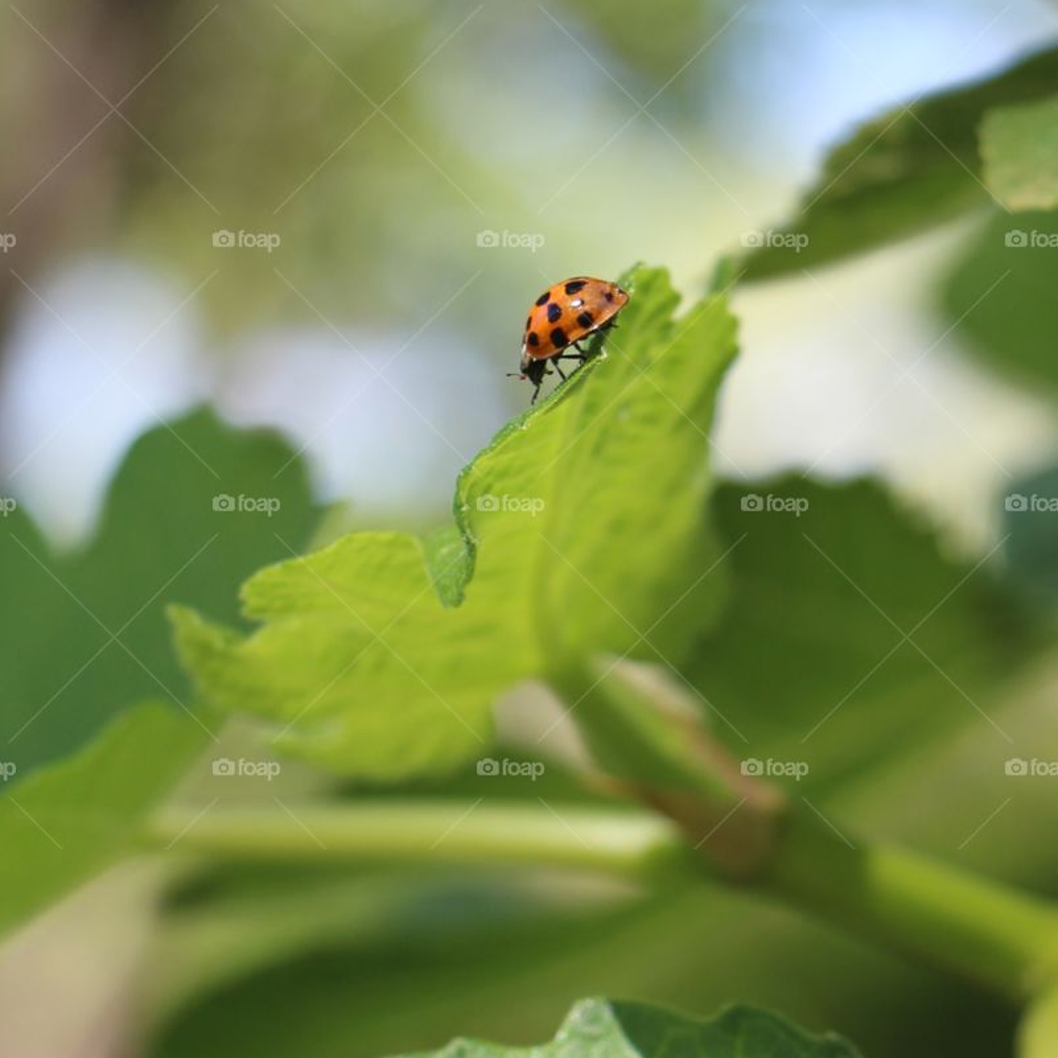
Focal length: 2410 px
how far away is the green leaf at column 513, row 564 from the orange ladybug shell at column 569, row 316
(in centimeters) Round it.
3 centimeters
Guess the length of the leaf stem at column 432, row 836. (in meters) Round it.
0.03 meters
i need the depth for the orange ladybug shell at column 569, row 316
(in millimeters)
155 millimeters
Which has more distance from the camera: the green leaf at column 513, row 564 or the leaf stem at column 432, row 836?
the leaf stem
